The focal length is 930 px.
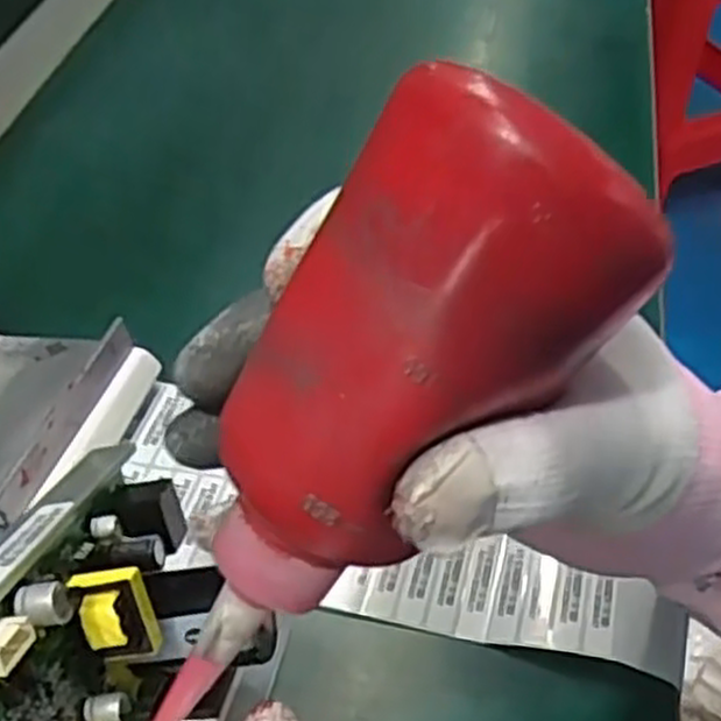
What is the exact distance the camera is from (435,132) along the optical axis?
6.64 inches

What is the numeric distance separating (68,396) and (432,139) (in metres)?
0.265

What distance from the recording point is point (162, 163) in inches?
23.52

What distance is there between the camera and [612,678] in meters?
0.325

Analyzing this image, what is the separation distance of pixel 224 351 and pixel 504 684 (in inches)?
7.52

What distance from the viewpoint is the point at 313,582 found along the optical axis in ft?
0.654

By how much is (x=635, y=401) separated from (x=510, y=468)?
44mm

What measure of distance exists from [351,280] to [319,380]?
0.76 inches

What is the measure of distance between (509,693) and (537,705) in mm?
11

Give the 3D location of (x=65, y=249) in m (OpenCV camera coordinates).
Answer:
(-0.155, -0.055, 0.508)

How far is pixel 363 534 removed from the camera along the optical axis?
184 millimetres

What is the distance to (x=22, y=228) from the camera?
0.518 metres

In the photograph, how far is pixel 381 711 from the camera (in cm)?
31.9

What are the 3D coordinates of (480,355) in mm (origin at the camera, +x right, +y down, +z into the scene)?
(22, 0, 172)

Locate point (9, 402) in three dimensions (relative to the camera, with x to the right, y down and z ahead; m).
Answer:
(-0.156, 0.020, 0.419)

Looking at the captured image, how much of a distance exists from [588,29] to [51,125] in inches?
15.51

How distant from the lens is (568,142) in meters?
0.165

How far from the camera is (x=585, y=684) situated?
32.5 cm
